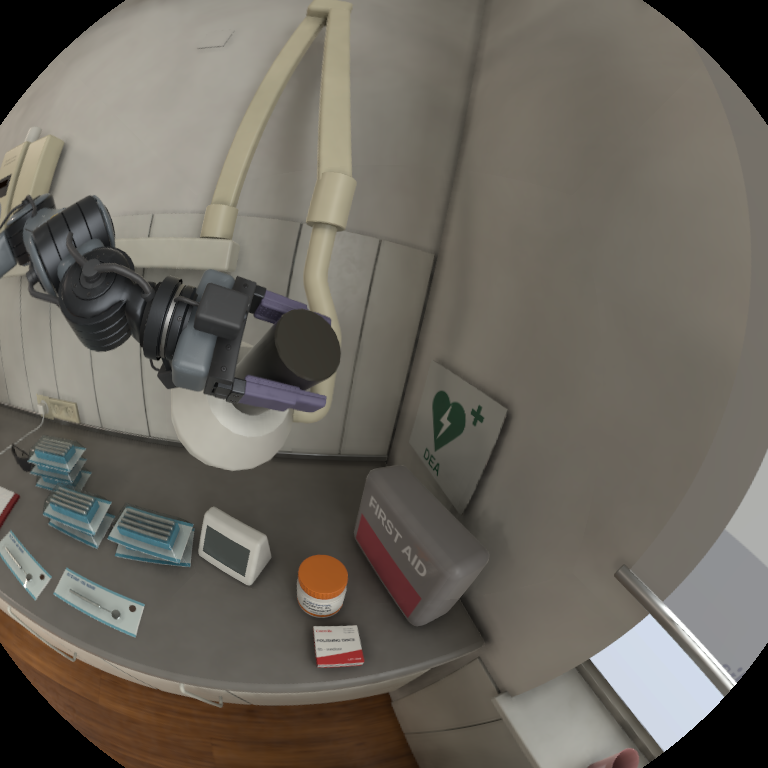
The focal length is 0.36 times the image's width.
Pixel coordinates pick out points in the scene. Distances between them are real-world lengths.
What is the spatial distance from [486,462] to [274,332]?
15.57 inches

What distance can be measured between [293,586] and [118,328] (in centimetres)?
48.0

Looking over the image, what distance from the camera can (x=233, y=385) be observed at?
0.189 meters

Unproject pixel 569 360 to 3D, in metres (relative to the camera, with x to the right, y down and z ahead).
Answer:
(0.251, -0.032, 0.319)

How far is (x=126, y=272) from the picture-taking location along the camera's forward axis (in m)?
0.121

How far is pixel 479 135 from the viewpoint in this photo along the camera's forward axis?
19.43 inches

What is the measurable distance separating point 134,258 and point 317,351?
529 mm

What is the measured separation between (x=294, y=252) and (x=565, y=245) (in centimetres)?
55.9

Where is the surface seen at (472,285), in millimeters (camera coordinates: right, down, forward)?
(186, -208, 543)

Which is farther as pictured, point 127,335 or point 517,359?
point 517,359

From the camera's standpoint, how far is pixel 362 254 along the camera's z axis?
0.630 m

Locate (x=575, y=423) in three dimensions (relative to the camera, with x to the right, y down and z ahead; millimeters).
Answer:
(249, 51, 302)

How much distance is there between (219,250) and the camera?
0.432 m

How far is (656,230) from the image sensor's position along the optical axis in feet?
0.580

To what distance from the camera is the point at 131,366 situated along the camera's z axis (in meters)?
0.532

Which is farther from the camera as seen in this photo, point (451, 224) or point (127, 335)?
point (451, 224)

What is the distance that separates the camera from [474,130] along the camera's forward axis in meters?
0.511

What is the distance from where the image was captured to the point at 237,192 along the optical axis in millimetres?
416

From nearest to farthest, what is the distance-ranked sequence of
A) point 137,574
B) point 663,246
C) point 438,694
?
1. point 663,246
2. point 137,574
3. point 438,694

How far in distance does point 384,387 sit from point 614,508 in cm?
63.0

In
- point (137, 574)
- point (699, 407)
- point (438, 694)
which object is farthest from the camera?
point (438, 694)

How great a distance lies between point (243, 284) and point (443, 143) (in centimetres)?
75.0

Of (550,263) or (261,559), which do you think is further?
(261,559)
